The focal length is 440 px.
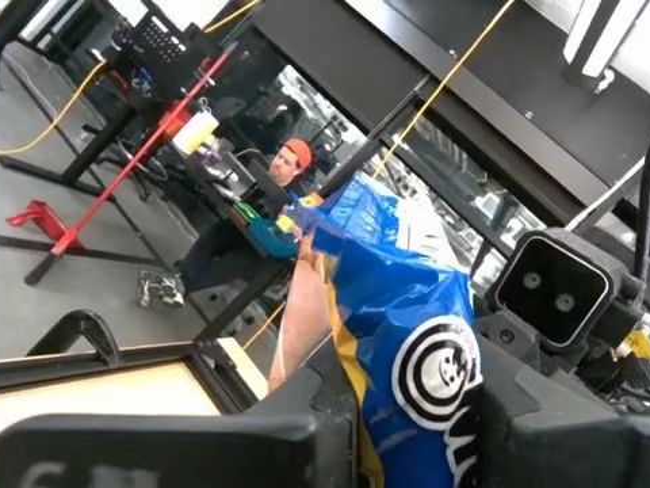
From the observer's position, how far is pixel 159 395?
55.1 cm

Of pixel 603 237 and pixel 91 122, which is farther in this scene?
pixel 91 122

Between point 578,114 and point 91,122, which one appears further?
point 91,122

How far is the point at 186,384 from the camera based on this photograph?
60.7cm

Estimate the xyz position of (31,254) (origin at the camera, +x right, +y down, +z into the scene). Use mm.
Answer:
(-1303, 46, 2036)

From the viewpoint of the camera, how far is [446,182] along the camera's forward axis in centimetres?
335.9

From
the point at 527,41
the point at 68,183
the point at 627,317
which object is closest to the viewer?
the point at 627,317

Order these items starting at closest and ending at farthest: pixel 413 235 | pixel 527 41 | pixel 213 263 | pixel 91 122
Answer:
pixel 413 235
pixel 213 263
pixel 527 41
pixel 91 122

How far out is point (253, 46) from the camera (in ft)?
11.863

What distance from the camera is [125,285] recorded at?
240.3 cm

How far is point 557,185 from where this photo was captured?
9.747 feet

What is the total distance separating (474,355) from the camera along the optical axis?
7.1 centimetres

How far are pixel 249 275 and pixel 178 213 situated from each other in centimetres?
153.9

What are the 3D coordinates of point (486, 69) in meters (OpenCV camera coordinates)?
(1.195, -1.283, 3.154)

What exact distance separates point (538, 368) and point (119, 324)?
7.273 ft

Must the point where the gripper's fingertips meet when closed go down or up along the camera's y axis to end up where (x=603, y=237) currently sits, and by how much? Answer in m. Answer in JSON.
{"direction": "up", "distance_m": 0.024}

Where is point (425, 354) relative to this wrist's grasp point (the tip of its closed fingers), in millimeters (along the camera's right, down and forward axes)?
(-2, -2, -39)

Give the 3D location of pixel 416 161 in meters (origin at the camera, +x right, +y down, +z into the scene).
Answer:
(0.718, -0.640, 3.393)

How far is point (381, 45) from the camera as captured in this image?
3399 millimetres

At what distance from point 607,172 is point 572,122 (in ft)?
1.394

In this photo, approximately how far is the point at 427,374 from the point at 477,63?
3.576 metres

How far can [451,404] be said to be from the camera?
0.225 feet

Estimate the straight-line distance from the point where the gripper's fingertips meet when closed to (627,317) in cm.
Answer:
15.2

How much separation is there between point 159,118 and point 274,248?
0.861m

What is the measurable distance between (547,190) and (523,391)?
334.1 centimetres

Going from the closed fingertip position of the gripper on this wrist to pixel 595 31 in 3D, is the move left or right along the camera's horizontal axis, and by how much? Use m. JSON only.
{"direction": "right", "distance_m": 1.129}

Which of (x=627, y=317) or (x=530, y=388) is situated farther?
(x=627, y=317)
